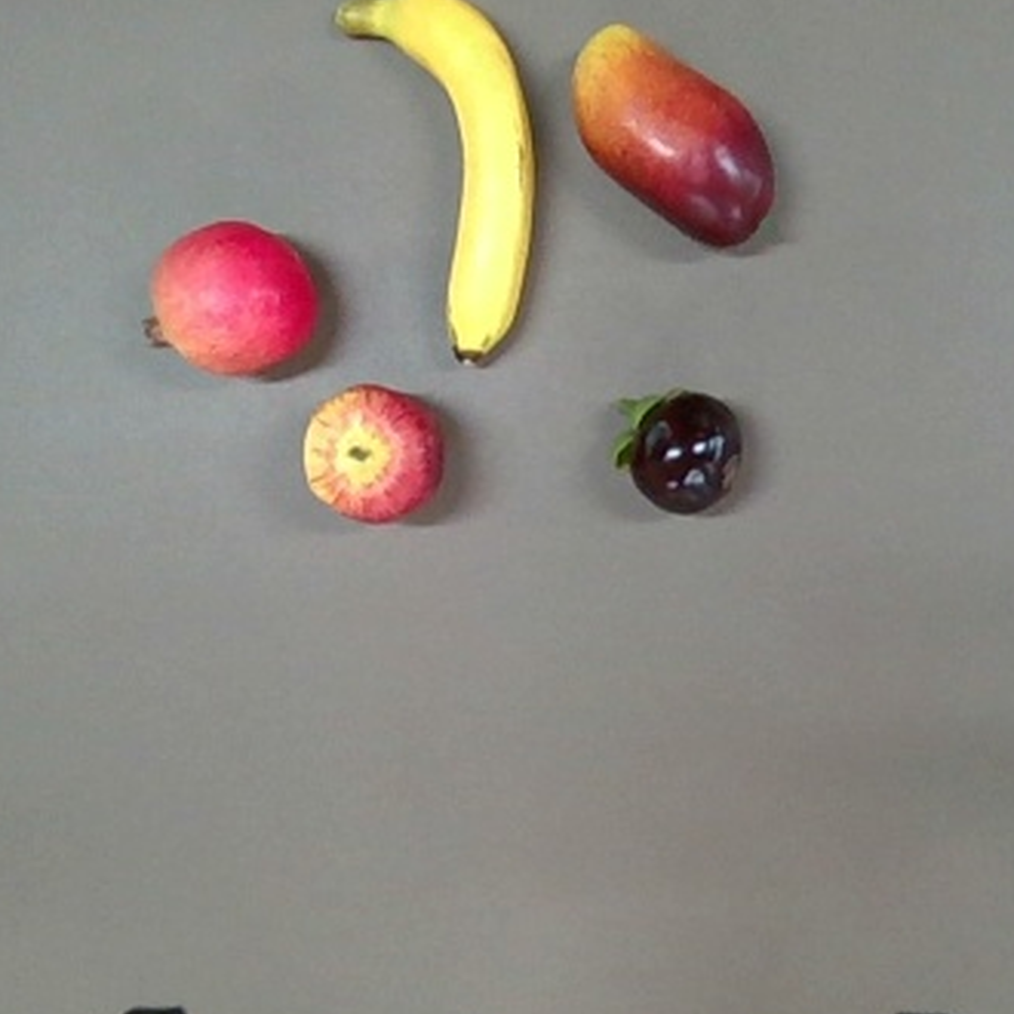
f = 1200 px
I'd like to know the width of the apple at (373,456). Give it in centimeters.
6.9 cm.
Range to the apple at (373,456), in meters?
0.587 m.
